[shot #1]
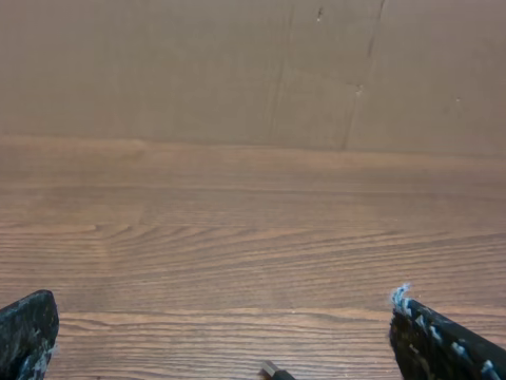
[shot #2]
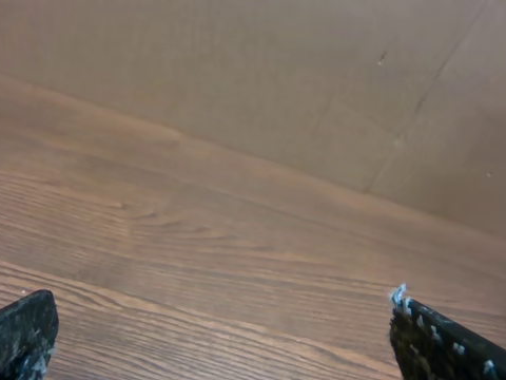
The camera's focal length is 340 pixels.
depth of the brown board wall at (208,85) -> 57.5 cm
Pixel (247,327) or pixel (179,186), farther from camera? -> pixel (179,186)
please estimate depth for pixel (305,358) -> 30.1 cm
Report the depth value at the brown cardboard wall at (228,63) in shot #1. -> 56.0 cm
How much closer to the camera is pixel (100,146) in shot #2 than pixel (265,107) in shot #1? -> 13.8 cm
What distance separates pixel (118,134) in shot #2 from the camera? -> 51.6 cm
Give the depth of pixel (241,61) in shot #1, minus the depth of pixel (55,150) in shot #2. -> 14.1 cm
